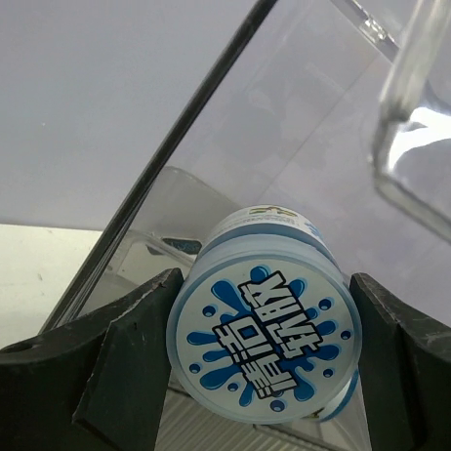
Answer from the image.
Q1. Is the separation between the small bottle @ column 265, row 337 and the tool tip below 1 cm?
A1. No.

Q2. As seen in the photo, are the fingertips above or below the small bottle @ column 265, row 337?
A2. Above.

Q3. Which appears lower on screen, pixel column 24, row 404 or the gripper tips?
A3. Pixel column 24, row 404.

